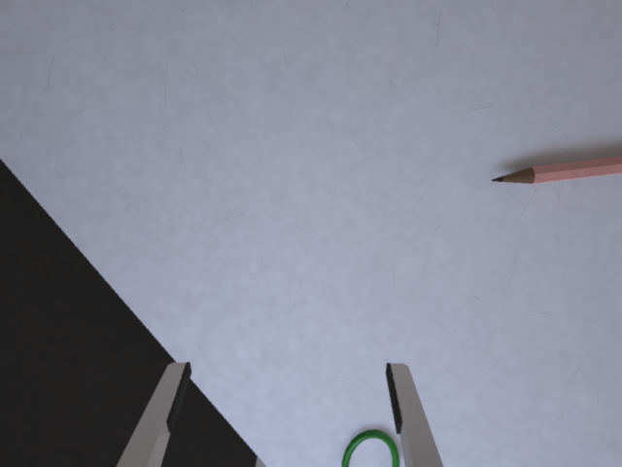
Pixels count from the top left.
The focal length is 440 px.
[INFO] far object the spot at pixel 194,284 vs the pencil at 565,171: The spot at pixel 194,284.
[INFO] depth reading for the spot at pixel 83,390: 50.2 centimetres.
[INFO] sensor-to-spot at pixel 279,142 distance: 25.1 centimetres.
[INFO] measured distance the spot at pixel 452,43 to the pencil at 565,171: 9.4 centimetres.
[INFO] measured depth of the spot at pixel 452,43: 22.2 centimetres.
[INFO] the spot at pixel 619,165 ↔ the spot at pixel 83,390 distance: 54.2 centimetres.
